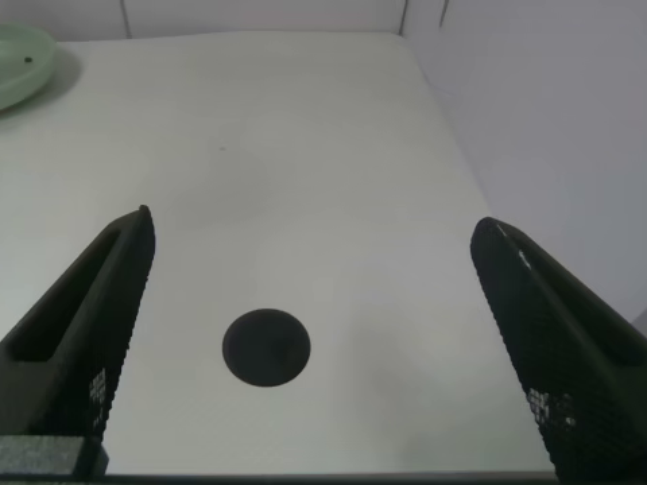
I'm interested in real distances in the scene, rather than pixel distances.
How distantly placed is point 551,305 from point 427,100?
1.581ft

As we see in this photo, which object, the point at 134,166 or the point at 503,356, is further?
the point at 134,166

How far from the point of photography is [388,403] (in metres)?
0.274

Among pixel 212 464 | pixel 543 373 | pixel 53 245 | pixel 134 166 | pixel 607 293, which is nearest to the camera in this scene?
pixel 543 373

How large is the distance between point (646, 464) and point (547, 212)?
0.985 ft

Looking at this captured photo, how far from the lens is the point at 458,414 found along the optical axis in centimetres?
27.5

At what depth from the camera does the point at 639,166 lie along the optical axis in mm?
266

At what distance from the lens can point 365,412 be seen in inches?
10.57

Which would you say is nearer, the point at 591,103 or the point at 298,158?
the point at 591,103

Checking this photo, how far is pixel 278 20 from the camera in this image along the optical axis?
0.626 meters

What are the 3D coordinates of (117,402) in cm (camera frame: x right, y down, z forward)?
(-12.5, 9.8, 25.4)

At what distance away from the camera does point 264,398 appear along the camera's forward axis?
267 millimetres

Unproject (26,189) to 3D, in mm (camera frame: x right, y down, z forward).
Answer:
(-269, -48, 369)

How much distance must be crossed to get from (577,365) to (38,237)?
37.4 centimetres

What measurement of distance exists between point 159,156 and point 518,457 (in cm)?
37.6

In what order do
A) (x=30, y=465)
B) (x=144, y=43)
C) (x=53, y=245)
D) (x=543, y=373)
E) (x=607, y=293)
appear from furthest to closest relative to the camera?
(x=144, y=43) → (x=53, y=245) → (x=607, y=293) → (x=543, y=373) → (x=30, y=465)

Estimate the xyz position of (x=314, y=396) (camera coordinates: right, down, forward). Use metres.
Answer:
(-0.006, 0.096, 0.272)

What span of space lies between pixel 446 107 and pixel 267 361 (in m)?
0.365

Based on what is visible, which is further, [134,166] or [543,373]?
[134,166]

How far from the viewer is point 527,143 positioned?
0.366m

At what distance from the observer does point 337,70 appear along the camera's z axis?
57.2cm

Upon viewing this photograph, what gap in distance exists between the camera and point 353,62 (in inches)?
23.26

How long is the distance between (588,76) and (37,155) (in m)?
0.465
